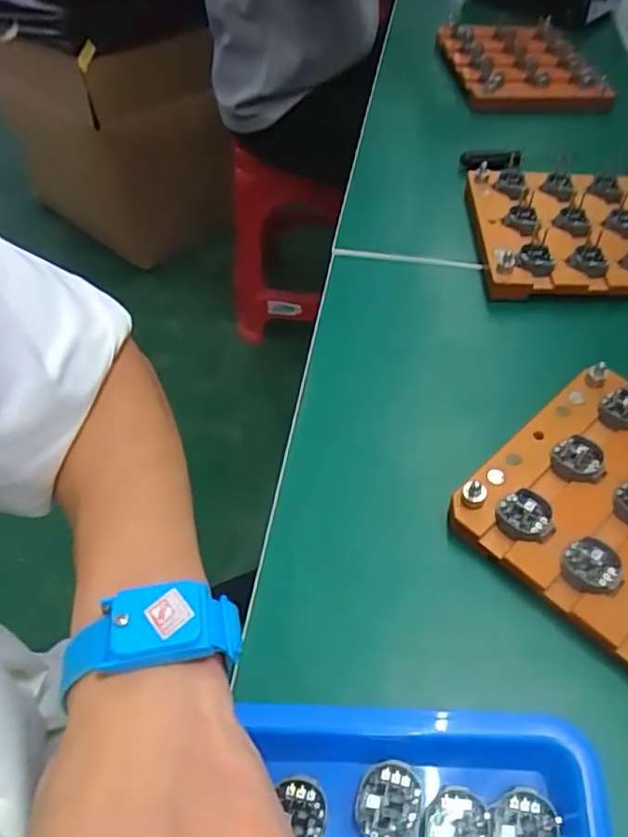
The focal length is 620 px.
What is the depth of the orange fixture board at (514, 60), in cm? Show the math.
Edge pixels: (437, 31), (614, 100)
Actual span ~ 20.9 cm
Apparent span = sqrt((614 - 437)**2 + (100 - 31)**2) = 190 px
Depth = focal length * actual span / apparent span = 620 * 20.9 / 190 = 68.2 cm
